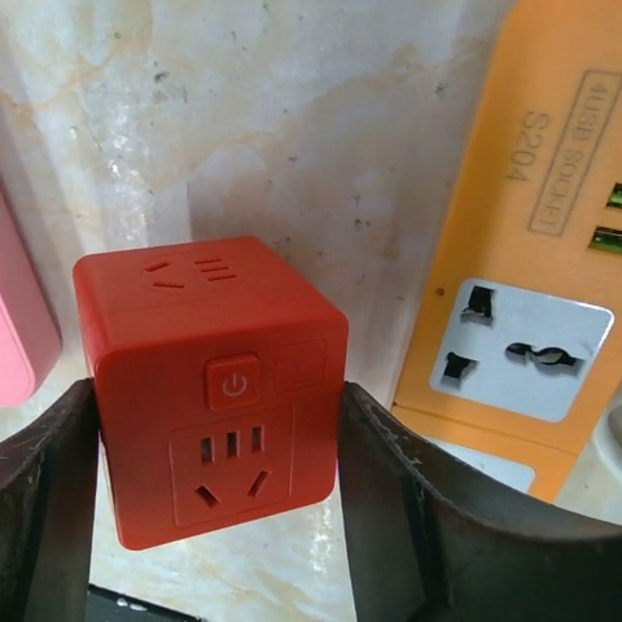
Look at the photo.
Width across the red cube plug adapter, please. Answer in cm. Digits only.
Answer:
5.6
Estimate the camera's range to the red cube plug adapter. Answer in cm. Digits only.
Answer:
12.2
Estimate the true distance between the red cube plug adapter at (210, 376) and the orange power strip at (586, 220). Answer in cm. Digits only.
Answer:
8.7
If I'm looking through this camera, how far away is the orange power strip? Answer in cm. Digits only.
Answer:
11.8
